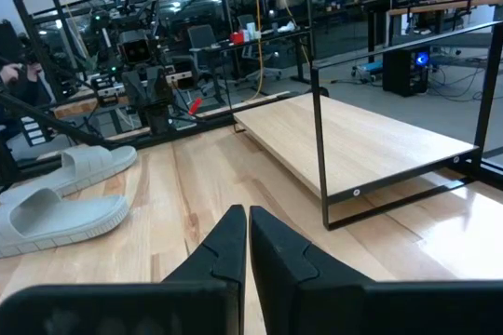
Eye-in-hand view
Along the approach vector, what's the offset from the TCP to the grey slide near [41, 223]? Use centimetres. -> 28.2
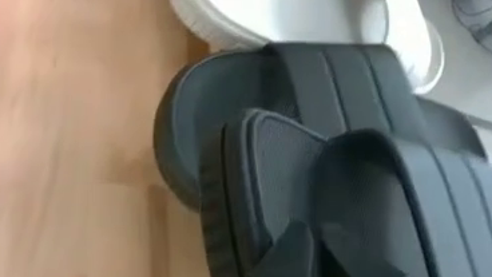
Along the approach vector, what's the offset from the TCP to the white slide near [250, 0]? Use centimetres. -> 19.0
